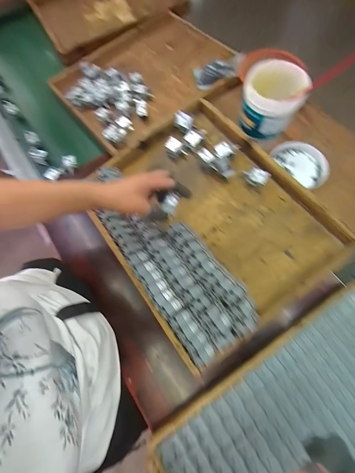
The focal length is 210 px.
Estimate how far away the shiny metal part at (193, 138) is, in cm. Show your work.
Opposite edges: (202, 131), (188, 147)
Actual size ≈ 5.2 cm
Size in the image = √((202 − 188)² + (147 − 131)²) = 21 px
Distance = focal length × actual size / size in the image = 210 × 5.2 / 21 = 52.0 cm
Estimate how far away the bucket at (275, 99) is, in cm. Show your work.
Opposite edges: (268, 58), (268, 140)
Actual size ≈ 17.5 cm
Size in the image = 140 − 58 = 82 px
Distance = focal length × actual size / size in the image = 210 × 17.5 / 82 = 44.8 cm
